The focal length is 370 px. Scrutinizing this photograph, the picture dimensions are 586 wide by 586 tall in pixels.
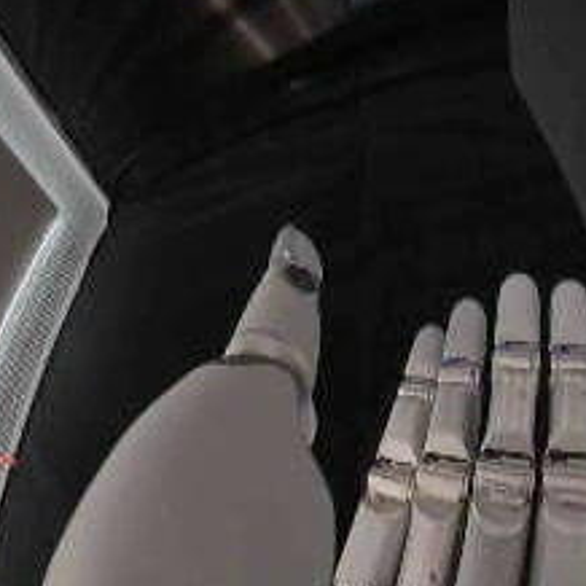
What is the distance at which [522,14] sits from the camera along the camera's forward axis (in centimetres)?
45.1

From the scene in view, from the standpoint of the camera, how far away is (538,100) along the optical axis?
467 millimetres

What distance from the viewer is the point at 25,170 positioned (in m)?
1.328

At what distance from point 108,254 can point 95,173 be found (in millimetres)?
406

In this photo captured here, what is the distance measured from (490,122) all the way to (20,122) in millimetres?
1767

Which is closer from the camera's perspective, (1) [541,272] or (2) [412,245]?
(1) [541,272]

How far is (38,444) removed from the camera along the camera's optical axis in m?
1.030

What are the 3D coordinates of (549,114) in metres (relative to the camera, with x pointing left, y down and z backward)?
(-0.353, -0.223, -0.433)

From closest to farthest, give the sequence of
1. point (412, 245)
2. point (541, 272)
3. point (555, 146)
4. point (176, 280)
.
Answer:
1. point (555, 146)
2. point (541, 272)
3. point (412, 245)
4. point (176, 280)

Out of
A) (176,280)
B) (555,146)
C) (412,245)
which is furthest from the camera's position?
(176,280)

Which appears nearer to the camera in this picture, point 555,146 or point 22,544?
point 555,146

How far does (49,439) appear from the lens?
3.327ft

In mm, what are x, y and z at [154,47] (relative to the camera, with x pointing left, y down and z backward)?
(507, -744, -1238)

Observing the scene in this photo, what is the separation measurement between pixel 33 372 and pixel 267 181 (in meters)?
1.061

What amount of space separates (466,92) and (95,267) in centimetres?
147.5

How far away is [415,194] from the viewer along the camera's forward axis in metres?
0.892

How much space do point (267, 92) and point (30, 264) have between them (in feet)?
3.506

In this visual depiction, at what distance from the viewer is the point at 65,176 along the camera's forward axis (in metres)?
1.467

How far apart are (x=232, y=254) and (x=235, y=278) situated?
8.6cm

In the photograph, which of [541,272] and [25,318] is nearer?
[541,272]

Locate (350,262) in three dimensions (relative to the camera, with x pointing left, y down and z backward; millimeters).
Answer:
(-134, -60, -855)

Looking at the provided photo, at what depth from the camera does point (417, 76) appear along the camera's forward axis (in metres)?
1.149

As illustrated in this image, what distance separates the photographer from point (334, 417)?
66.4cm
